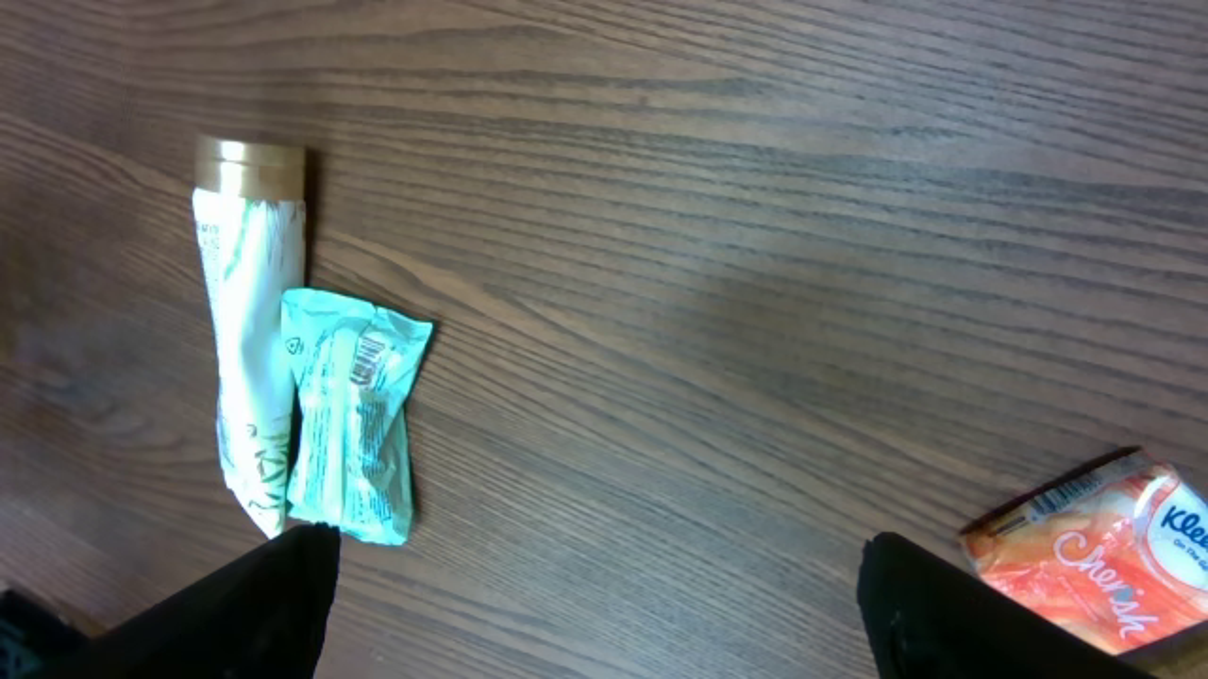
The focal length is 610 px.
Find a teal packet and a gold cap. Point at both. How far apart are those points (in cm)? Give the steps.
Teal packet: pixel (353, 342), depth ≈ 30.0 cm
Gold cap: pixel (253, 170), depth ≈ 28.2 cm
Offset across the image ≈ 8.9 cm
Depth offset = 30.0 − 28.2 = 1.8 cm
Distance = √(offset across the image² + depth offset²) = √(8.9² + 1.8²) = 9.1 cm
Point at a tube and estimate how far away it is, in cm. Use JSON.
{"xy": [250, 208], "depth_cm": 28.4}
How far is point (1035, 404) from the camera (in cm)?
23.6
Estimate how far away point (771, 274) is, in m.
0.26
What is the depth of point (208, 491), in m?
0.39
